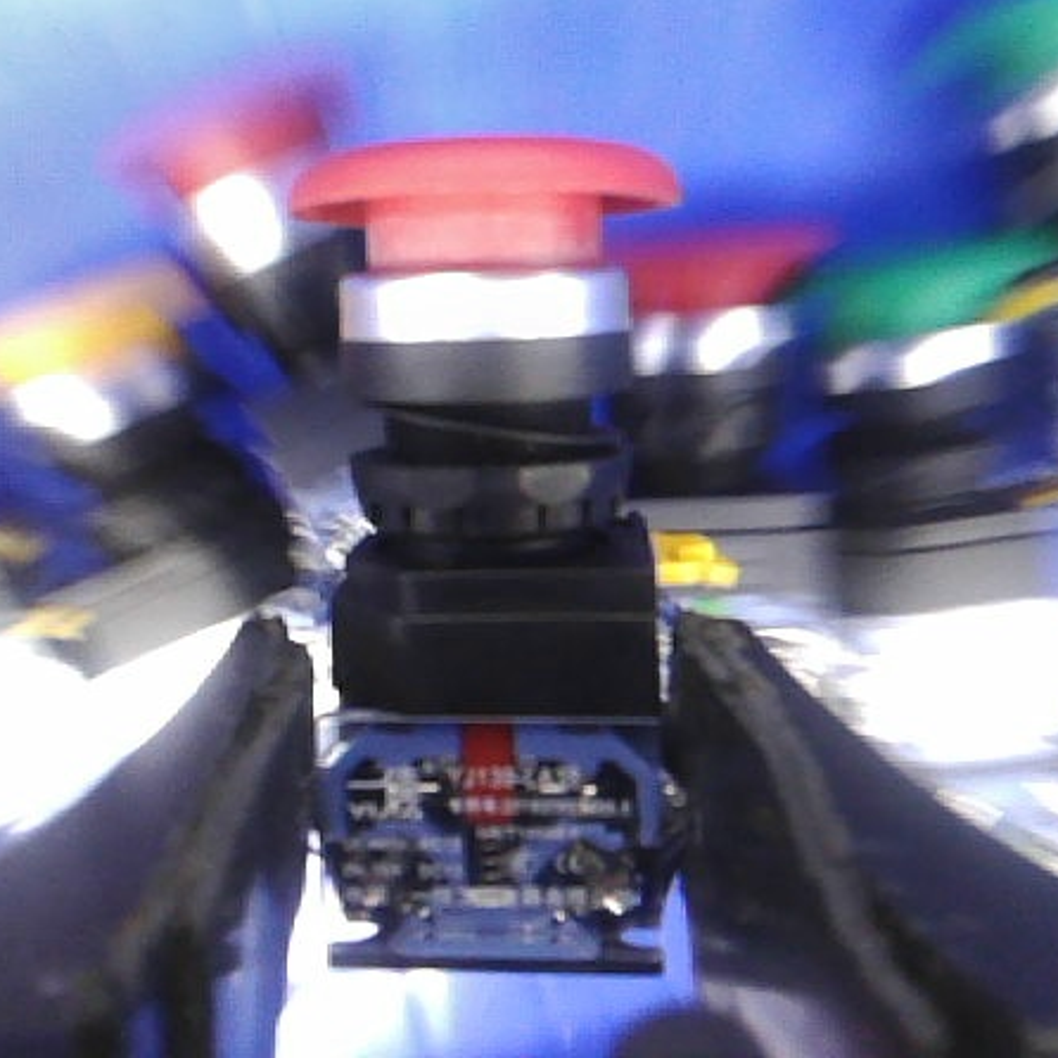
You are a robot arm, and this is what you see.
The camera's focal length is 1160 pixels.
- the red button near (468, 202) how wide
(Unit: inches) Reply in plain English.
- To grasp the red button near (468, 202), the gripper must open about 0.5in.
